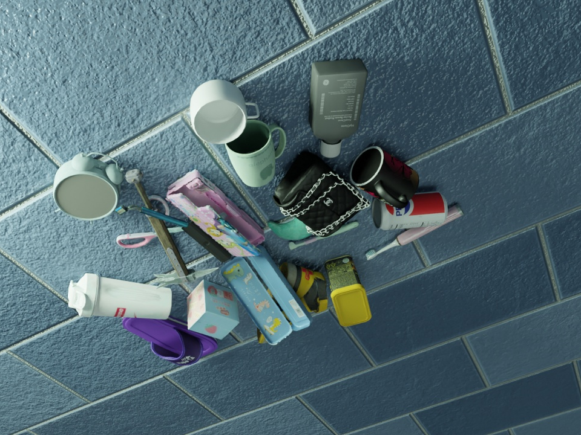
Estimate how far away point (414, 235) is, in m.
1.185
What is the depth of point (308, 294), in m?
1.246
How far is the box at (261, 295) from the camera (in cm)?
120.9
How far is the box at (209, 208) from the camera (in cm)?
110.1
